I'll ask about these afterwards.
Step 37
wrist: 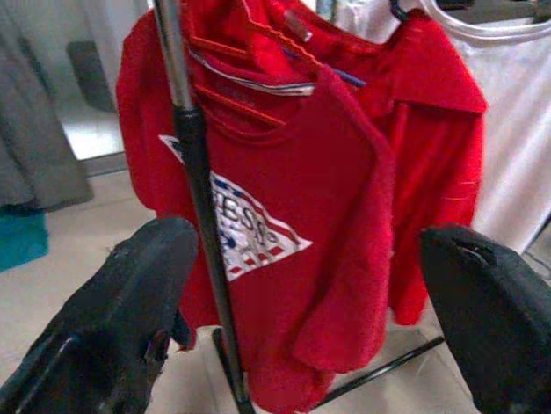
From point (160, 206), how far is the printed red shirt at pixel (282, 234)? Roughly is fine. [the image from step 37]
175 mm

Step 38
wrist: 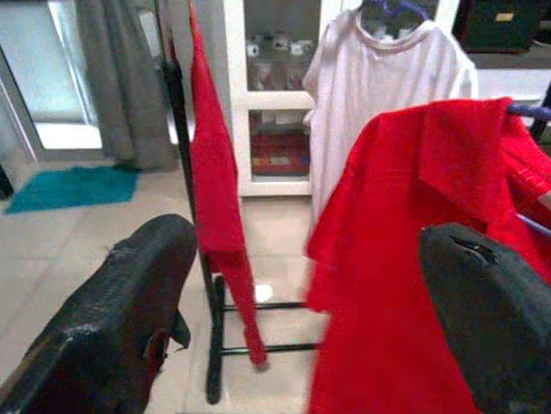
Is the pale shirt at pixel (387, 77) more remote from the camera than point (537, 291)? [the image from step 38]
yes

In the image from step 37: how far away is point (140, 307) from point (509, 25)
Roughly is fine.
510 mm

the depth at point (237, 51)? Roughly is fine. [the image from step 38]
1160 mm

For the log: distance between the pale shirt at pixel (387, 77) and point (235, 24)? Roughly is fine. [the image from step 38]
676 mm

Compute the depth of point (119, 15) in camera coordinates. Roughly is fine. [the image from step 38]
1317 mm

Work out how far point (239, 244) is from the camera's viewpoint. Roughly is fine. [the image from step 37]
464 mm

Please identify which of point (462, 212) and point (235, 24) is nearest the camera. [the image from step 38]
point (462, 212)

